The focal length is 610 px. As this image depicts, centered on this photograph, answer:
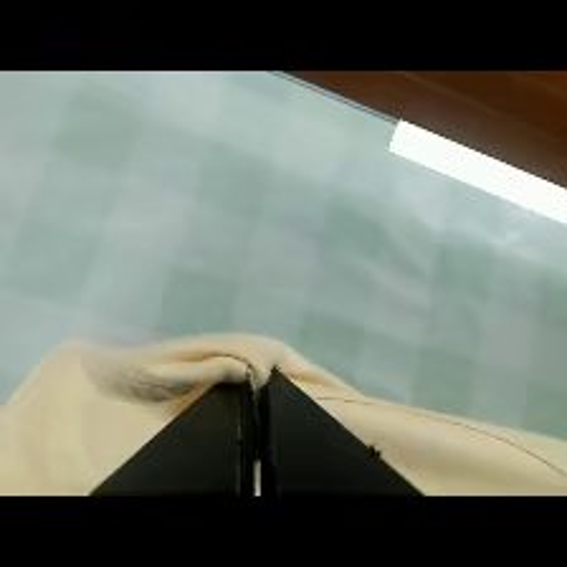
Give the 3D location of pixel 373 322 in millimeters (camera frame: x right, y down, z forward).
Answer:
(65, 18, 362)

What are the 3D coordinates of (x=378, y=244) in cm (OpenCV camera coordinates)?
(7.0, -3.0, 37.3)

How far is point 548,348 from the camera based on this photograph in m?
0.396

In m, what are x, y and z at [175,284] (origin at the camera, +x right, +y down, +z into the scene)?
(-0.048, -0.005, 0.331)

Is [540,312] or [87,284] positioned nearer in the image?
[87,284]

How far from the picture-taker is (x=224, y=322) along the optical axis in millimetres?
336

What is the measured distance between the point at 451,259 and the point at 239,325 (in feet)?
0.481

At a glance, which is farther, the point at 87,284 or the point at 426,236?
the point at 426,236

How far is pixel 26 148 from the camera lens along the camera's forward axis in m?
0.321

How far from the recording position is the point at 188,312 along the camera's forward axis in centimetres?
33.1

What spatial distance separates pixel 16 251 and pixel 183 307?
3.53 inches

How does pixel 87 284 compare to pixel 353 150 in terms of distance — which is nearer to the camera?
pixel 87 284

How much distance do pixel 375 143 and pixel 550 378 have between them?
0.620 feet

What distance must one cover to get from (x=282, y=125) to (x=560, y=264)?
0.691 feet

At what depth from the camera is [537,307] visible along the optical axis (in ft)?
1.309

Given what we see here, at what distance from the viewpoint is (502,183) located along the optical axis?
40.8 cm

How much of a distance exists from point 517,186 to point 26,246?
313mm

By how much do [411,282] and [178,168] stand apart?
156 mm

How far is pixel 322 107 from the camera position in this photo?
0.378 meters

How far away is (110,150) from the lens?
1.096ft

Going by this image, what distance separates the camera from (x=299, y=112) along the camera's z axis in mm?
373
